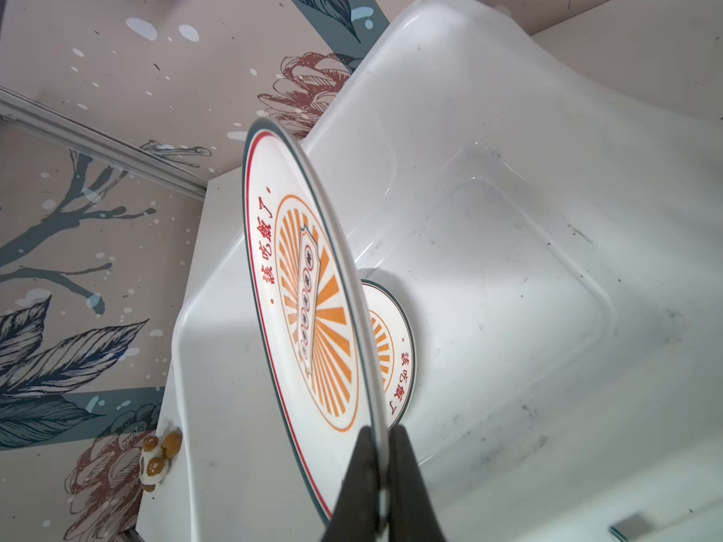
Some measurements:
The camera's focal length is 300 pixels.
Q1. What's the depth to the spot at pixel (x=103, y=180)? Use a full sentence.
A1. The spot at pixel (x=103, y=180) lies at roughly 682 millimeters from the camera.

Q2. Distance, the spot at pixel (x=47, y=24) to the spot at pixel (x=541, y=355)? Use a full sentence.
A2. The distance of the spot at pixel (x=47, y=24) from the spot at pixel (x=541, y=355) is about 708 millimeters.

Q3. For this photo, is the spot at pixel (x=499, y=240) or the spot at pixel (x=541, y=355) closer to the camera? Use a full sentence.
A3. Comparing the spot at pixel (x=499, y=240) with the spot at pixel (x=541, y=355), the nearer to the camera is the spot at pixel (x=541, y=355).

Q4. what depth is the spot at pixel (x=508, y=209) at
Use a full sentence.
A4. From the viewpoint of this photo, the spot at pixel (x=508, y=209) is 294 millimeters away.

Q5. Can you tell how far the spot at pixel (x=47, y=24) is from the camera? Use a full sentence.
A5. Seen from the camera, the spot at pixel (x=47, y=24) lies at a depth of 432 millimeters.

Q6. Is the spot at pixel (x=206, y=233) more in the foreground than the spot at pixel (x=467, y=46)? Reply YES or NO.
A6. NO

